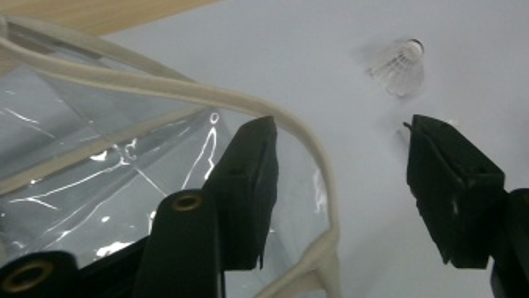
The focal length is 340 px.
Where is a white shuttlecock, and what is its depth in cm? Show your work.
Position in the image: (396, 71)
Endpoints: (385, 87), (424, 48)
Span in the image = sqrt((424 - 385)**2 + (87 - 48)**2) = 55 px
Physical span ~ 6.9 cm
Depth = focal length * physical span / span in the image = 340 * 6.9 / 55 = 42.7 cm
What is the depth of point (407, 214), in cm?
35.7
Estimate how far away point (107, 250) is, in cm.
28.5
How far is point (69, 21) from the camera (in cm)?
36.5
